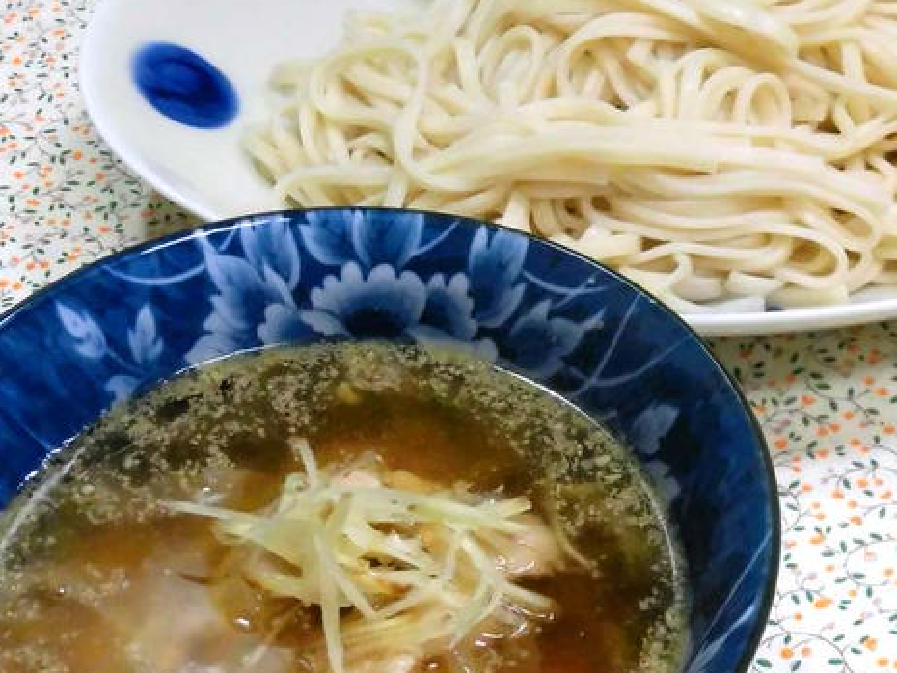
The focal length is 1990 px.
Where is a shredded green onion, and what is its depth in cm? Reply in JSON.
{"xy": [384, 560], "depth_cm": 32.5}
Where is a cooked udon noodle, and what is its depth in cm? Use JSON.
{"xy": [733, 95], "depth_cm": 45.8}
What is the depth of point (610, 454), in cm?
34.9
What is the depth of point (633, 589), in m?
0.330
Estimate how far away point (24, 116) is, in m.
0.490
